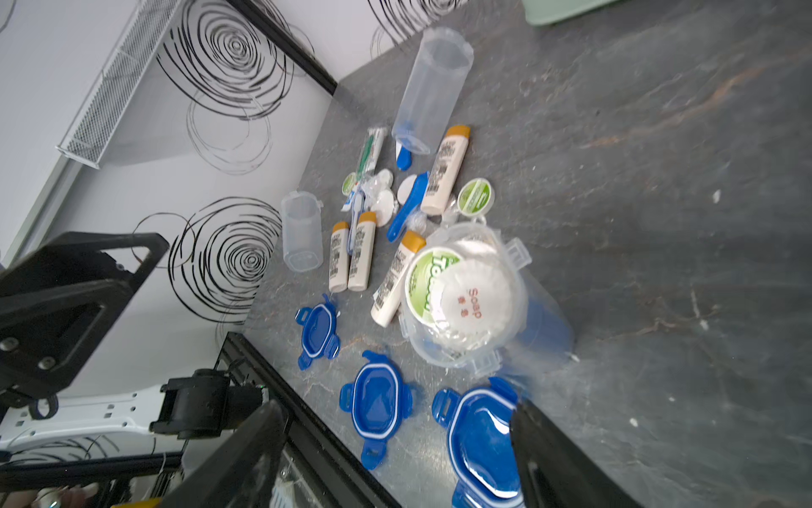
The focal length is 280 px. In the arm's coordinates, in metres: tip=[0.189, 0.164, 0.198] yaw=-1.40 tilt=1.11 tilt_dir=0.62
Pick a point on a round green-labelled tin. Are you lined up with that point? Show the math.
Round green-labelled tin: pixel (428, 281)
Going straight down, the gripper lands at: (563, 414)
Error right in the image ≈ -0.024 m
Error up in the image ≈ 0.068 m
Image right, in the arm's axes = (cos(yaw), sin(yaw)) = (cos(-1.40), sin(-1.40)) = (0.170, -0.985)
Image up, in the arm's axes = (-sin(yaw), cos(yaw)) = (0.985, 0.170)
Move = error right × image right + error up × image up = -0.024 × (0.170, -0.985) + 0.068 × (0.985, 0.170) = (0.063, 0.035) m
Target = tip + move = (0.189, 0.164) + (0.063, 0.035) = (0.252, 0.199) m
Length of the move = √(0.063² + 0.035²) = 0.072 m
Lined up (within 0.02 m)? 0.072 ≥ 0.02, so no
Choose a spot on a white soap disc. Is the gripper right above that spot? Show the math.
White soap disc: pixel (477, 303)
Going straight down, the gripper lands at: (563, 414)
Error right in the image ≈ 0.007 m, ignoring height (the point only appears left of the landing spot because of the viewpoint)
Error up in the image ≈ 0.047 m
Image right, in the arm's axes = (cos(yaw), sin(yaw)) = (cos(-1.40), sin(-1.40)) = (0.170, -0.985)
Image up, in the arm's axes = (-sin(yaw), cos(yaw)) = (0.985, 0.170)
Move = error right × image right + error up × image up = 0.007 × (0.170, -0.985) + 0.047 × (0.985, 0.170) = (0.047, 0.001) m
Target = tip + move = (0.189, 0.164) + (0.047, 0.001) = (0.236, 0.165) m
Length of the move = √(0.047² + 0.001²) = 0.047 m
Lined up (within 0.02 m)? 0.047 ≥ 0.02, so no
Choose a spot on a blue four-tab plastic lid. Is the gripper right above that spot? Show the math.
Blue four-tab plastic lid: pixel (481, 439)
Going straight down, the gripper lands at: (563, 414)
Error right in the image ≈ -0.071 m
Error up in the image ≈ -0.020 m
Image right, in the arm's axes = (cos(yaw), sin(yaw)) = (cos(-1.40), sin(-1.40)) = (0.170, -0.985)
Image up, in the arm's axes = (-sin(yaw), cos(yaw)) = (0.985, 0.170)
Move = error right × image right + error up × image up = -0.071 × (0.170, -0.985) + (-0.020) × (0.985, 0.170) = (-0.032, 0.067) m
Target = tip + move = (0.189, 0.164) + (-0.032, 0.067) = (0.157, 0.231) m
Length of the move = √((-0.032)² + 0.067²) = 0.074 m
Lined up (within 0.02 m)? 0.074 ≥ 0.02, so no
